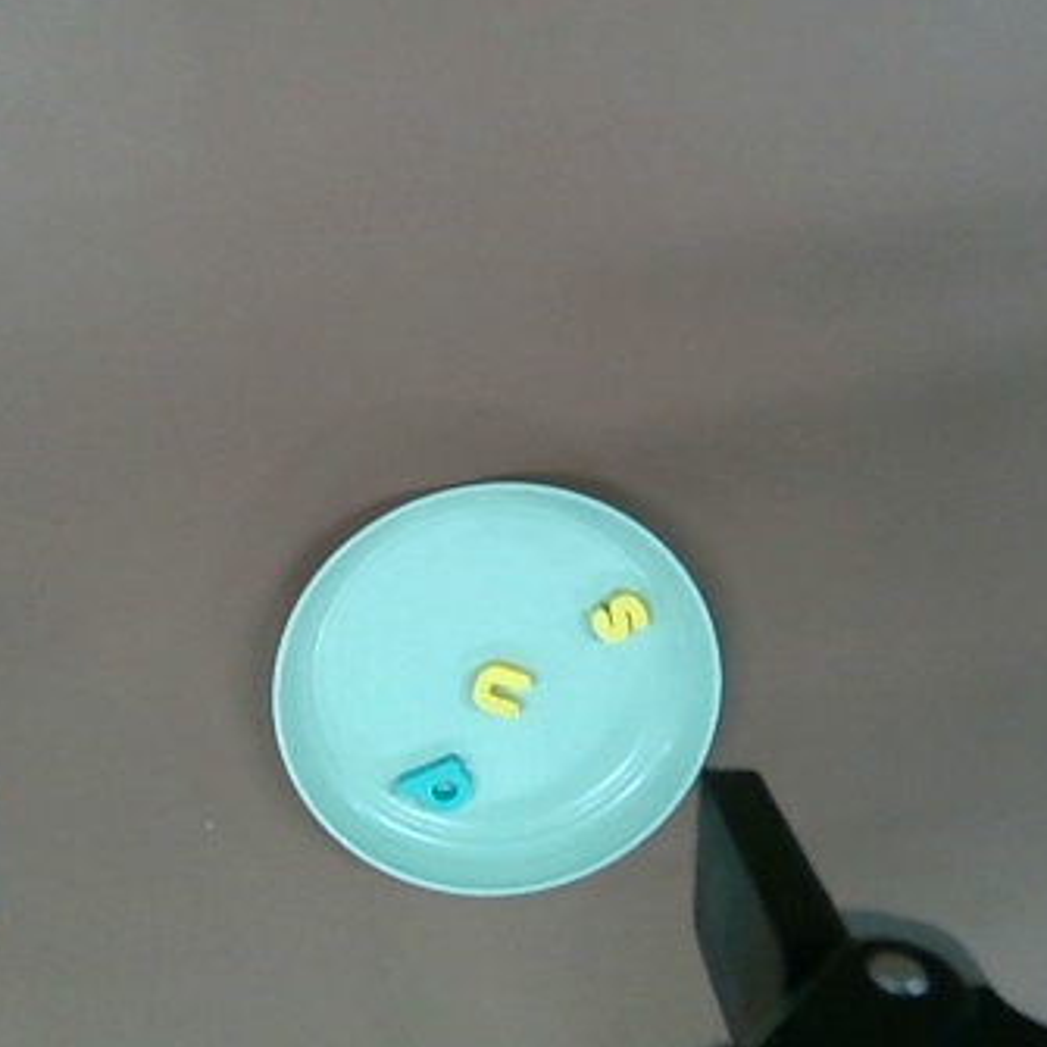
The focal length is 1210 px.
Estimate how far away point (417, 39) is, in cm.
49.3
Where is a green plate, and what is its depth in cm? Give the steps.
Pixel: (395, 664)
Edges: (273, 689), (723, 689)
Size in the image = 723 - 273 = 450 px
Real size ≈ 19.8 cm
Distance from the camera = focal length * real size / size in the image = 1210 * 19.8 / 450 = 53.2 cm
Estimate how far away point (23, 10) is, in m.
0.483
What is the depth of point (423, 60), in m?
0.495
